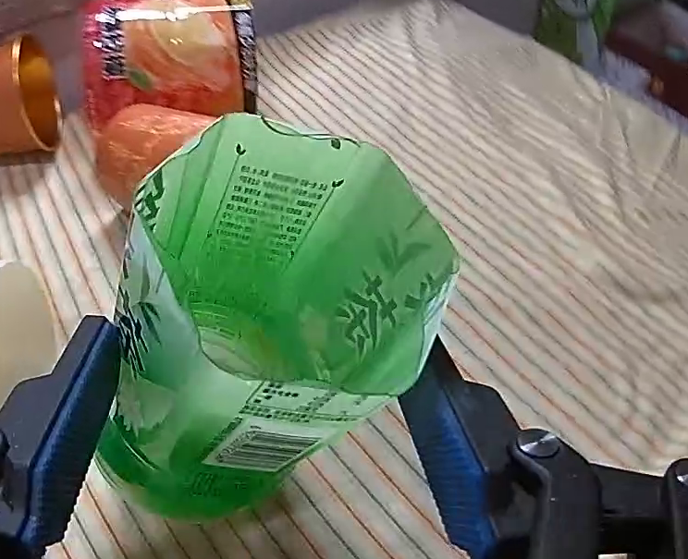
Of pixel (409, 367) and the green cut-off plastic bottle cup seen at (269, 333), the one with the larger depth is the green cut-off plastic bottle cup seen at (269, 333).
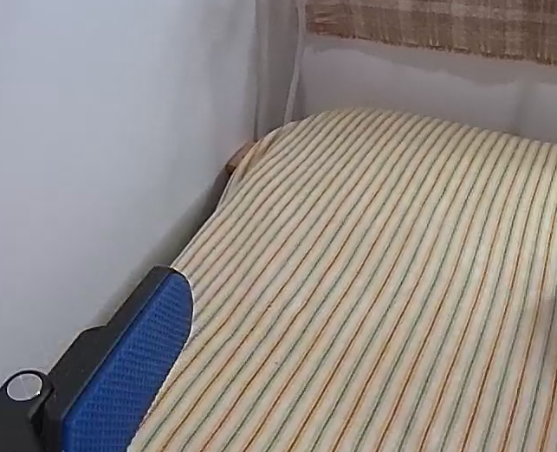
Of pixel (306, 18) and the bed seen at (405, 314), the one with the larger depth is pixel (306, 18).
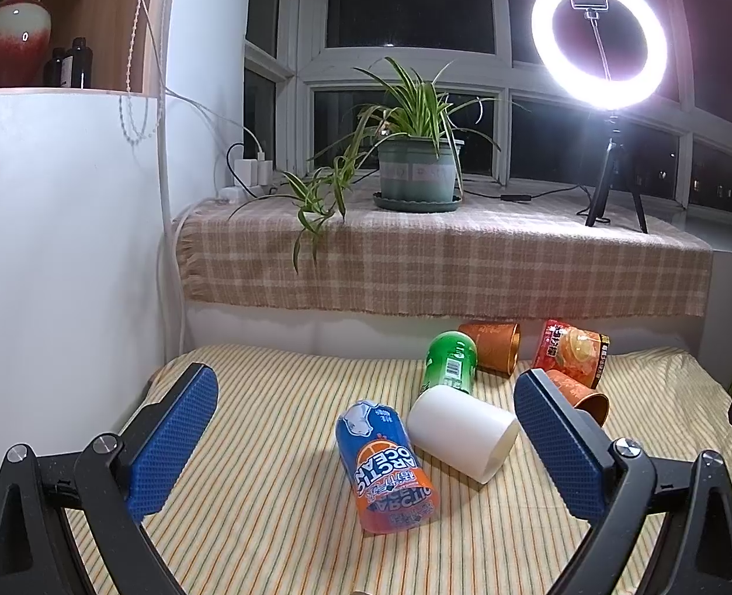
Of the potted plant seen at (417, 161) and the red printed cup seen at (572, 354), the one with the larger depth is the potted plant.
